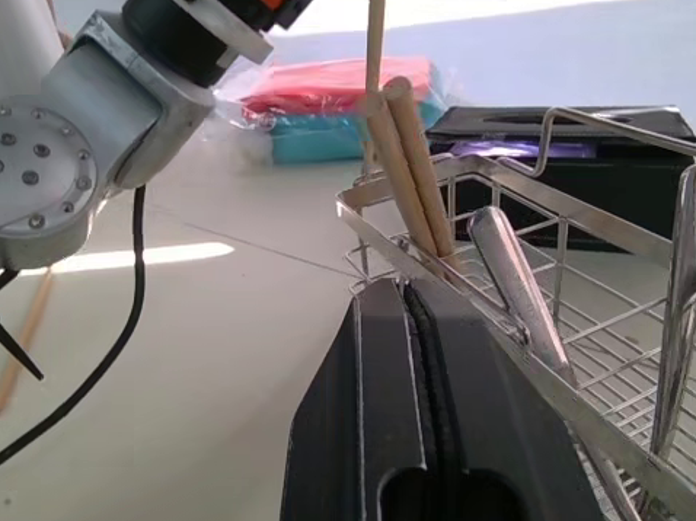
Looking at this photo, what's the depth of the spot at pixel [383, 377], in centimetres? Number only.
6.8

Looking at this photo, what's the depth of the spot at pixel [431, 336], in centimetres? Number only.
7.5

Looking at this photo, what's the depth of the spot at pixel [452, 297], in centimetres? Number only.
8.3

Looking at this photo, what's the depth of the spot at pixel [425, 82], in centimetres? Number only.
82.0

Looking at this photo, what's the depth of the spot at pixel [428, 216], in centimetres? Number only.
22.1

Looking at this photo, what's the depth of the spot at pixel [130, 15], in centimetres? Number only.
22.0

